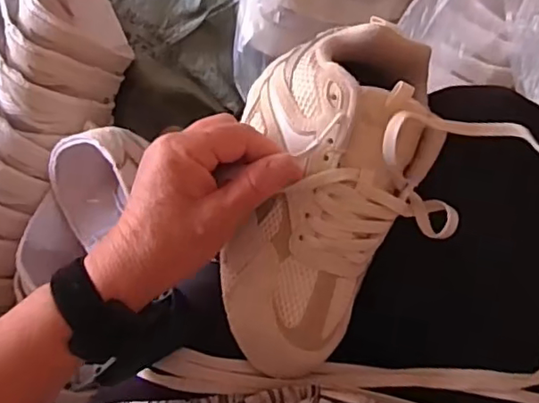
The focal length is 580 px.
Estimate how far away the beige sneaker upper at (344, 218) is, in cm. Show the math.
Endpoints: (358, 24), (302, 374)
Physical size ≈ 22.6 cm
Size in the image = √((358 − 302)² + (374 − 24)²) = 354 px
Distance = focal length × physical size ÷ size in the image = 580 × 22.6 ÷ 354 = 37.0 cm
